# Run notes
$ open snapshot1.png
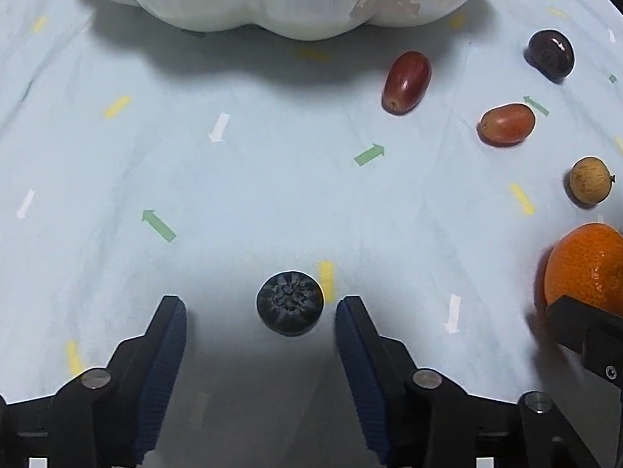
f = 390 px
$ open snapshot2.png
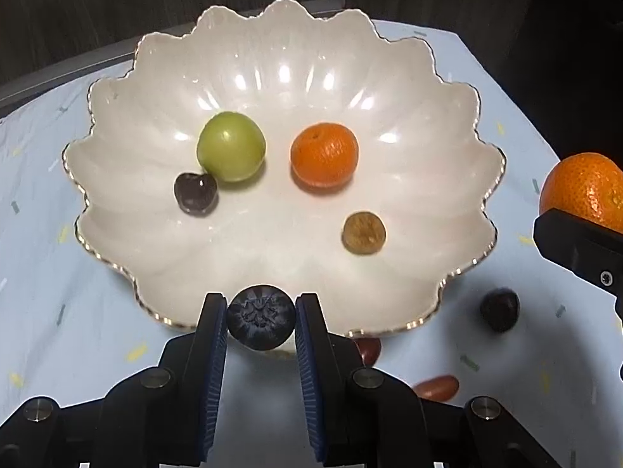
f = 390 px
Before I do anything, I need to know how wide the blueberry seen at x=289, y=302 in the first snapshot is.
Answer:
Something like 22 mm.
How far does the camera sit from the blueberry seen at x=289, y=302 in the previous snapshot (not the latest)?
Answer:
Approximately 125 mm.
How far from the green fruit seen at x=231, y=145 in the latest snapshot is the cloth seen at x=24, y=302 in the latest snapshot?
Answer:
About 188 mm apart.
